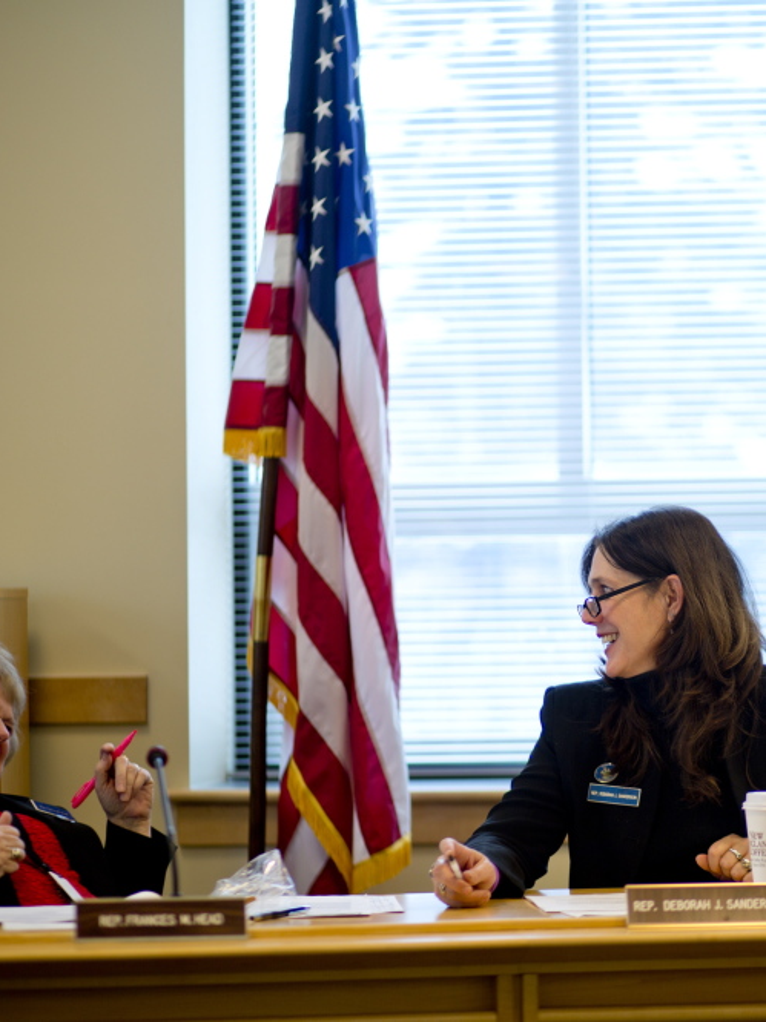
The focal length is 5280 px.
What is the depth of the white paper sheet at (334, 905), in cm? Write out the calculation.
Edges: (247, 908), (400, 903)
Actual span ≈ 18.3 cm
Span in the image = sqrt((400 - 247)^2 + (908 - 903)^2) = 153 px
Depth = focal length * actual span / span in the image = 5280 * 18.3 / 153 = 631.5 cm
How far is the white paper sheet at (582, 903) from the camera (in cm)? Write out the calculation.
Edges: (528, 900), (626, 899)
Actual span ≈ 11.7 cm
Span in the image = sqrt((626 - 528)^2 + (900 - 899)^2) = 98 px
Depth = focal length * actual span / span in the image = 5280 * 11.7 / 98 = 630.4 cm
